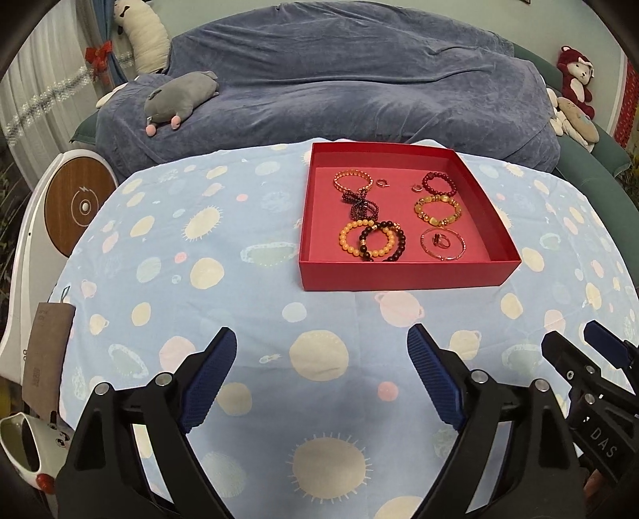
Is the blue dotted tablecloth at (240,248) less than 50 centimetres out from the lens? Yep.
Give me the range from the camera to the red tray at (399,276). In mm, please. About 225 millimetres.
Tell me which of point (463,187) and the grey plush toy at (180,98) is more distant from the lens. The grey plush toy at (180,98).
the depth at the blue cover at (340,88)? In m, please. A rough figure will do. About 0.82 metres.
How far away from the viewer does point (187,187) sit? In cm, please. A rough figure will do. About 40 centimetres.
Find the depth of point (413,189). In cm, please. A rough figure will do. About 35 centimetres.
